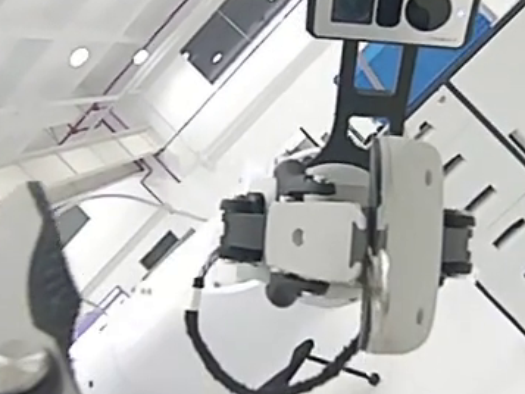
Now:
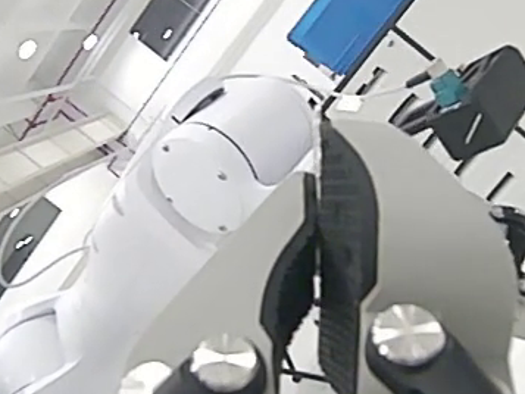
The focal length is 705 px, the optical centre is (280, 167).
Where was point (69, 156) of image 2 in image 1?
[105, 166]
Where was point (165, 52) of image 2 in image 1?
[212, 75]
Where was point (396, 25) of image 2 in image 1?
[449, 80]
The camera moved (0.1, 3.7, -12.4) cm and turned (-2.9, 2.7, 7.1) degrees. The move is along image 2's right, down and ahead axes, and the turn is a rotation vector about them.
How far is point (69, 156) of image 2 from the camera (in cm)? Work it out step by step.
Match in image 1: (105, 166)
Lens distortion: small
Corrected for the turn = (105, 166) rotated by (2.9, -2.7, -7.1) degrees = (68, 154)
Disparity in y = 154 - 156 = -2 px, too small to triangulate
Depth ≈ 674.8 cm
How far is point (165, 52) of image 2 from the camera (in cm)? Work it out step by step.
Match in image 1: (212, 75)
Lens distortion: small
Corrected for the turn = (212, 75) rotated by (2.9, -2.7, -7.1) degrees = (164, 49)
Disparity in y = 49 - 52 = -3 px, too small to triangulate
Depth ≈ 673.8 cm
